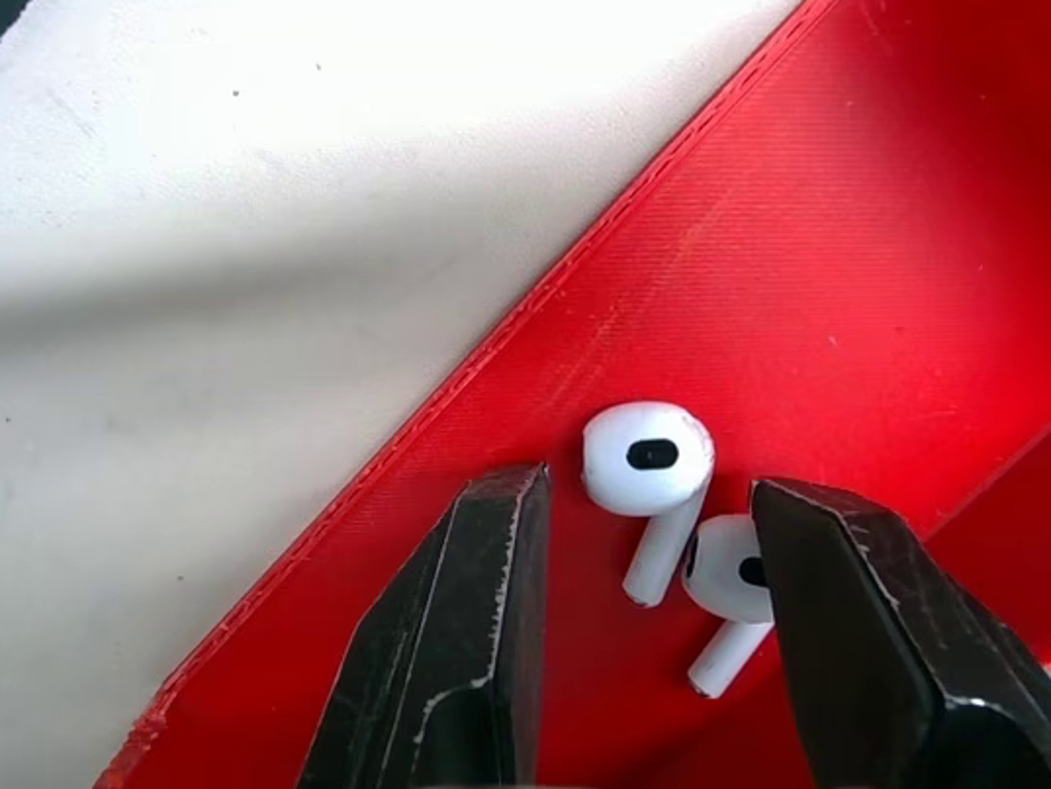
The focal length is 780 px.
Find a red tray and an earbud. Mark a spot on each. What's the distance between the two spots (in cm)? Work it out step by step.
Red tray: at (928, 261), depth ≈ 10.1 cm
Earbud: at (644, 449), depth ≈ 9.1 cm
Difference in the image plane ≈ 4.5 cm
Depth difference = 10.1 - 9.1 = 1.0 cm
Distance = √(difference in the image plane² + depth difference²) = √(4.5² + 1.0²) = 4.6 cm
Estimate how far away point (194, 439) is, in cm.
10.1
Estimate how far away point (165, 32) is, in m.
0.086
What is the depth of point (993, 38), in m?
0.087
